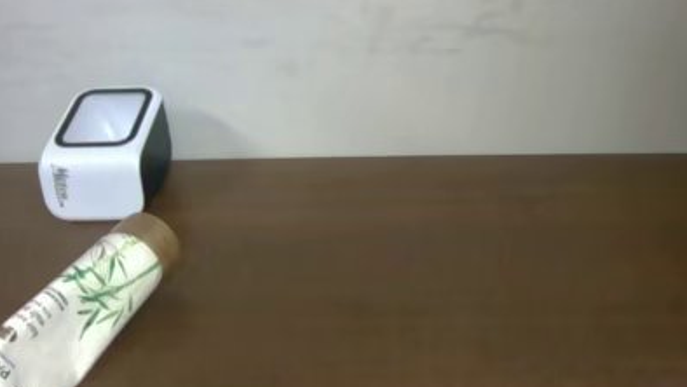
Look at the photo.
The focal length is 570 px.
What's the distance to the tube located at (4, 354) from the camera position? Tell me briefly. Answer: 290 mm, roughly.
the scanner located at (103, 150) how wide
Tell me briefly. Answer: Just about 115 mm.
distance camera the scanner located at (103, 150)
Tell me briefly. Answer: About 493 mm.
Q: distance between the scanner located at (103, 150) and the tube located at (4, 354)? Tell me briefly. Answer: About 246 mm apart.
